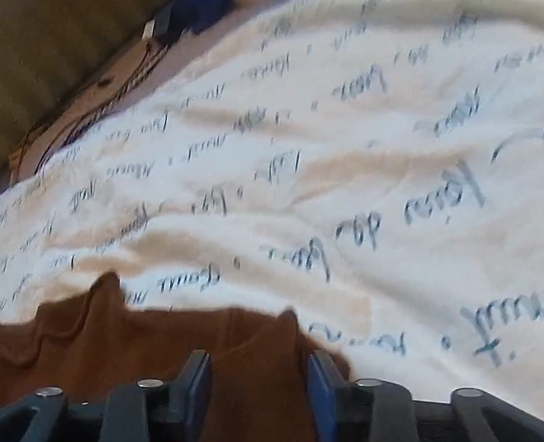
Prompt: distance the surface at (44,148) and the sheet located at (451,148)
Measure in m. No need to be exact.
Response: About 0.89 m apart.

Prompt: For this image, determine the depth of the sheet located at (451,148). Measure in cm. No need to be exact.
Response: 20 cm or so.

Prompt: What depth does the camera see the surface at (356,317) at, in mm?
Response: The camera is 183 mm from the surface at (356,317).

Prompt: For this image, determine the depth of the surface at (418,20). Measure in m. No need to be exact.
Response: It's 0.28 m away.

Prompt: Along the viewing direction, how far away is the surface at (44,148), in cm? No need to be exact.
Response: I'd estimate 89 cm.

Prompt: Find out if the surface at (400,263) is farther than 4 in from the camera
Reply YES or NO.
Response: YES

